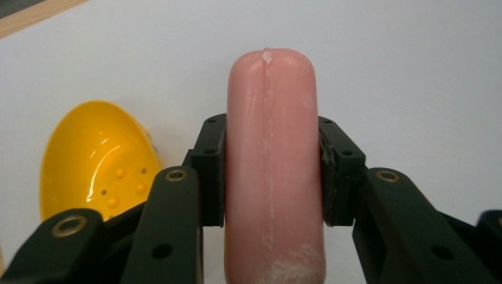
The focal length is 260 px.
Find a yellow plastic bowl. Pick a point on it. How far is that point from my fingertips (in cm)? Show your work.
Where the fingertips would meet: pixel (262, 131), depth ≈ 10.8 cm
Yellow plastic bowl: pixel (94, 162), depth ≈ 18.6 cm
Ahead = object depth - fingertip depth = 18.6 - 10.8 = 7.8 cm
Right of the fingertips ≈ -11.9 cm
Down from the fingertips ≈ 2.0 cm
Straight-line distance = √(ahead² + right² + down²) = √(7.8² + (-11.9)² + 2.0²) = 14.4 cm
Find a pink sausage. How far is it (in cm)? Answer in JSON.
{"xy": [272, 165], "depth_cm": 7.6}
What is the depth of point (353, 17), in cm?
26.8
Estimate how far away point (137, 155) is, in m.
0.192
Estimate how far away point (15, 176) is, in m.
0.215
